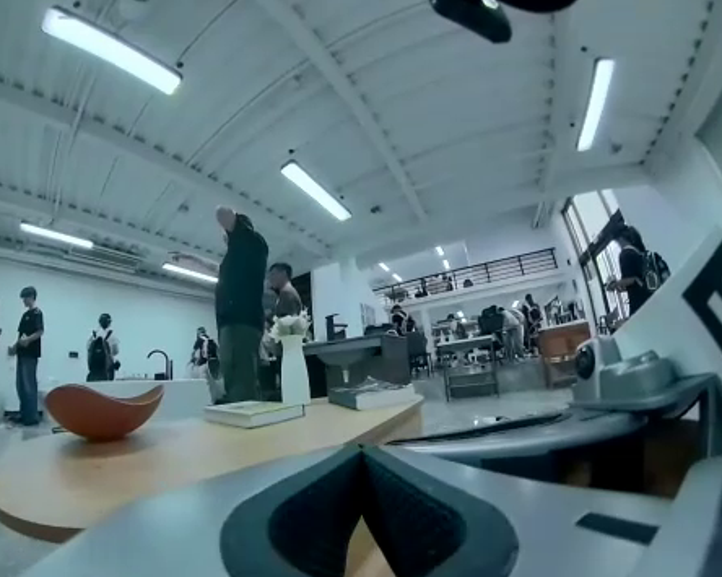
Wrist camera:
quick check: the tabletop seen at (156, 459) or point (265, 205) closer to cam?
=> tabletop seen at (156, 459)
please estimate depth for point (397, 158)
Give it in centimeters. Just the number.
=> 277.4
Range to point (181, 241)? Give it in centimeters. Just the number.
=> 360.8
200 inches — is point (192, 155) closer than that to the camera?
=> yep
